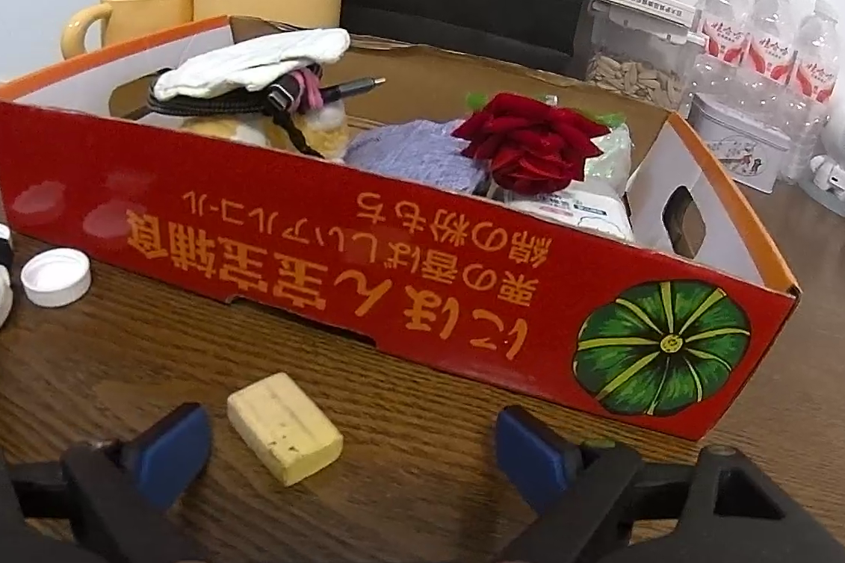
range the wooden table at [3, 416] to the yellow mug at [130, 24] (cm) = 40.9
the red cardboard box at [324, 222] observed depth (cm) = 17.2
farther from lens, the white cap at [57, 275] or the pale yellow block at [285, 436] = white cap
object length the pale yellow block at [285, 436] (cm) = 3.3
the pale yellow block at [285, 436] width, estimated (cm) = 2.3
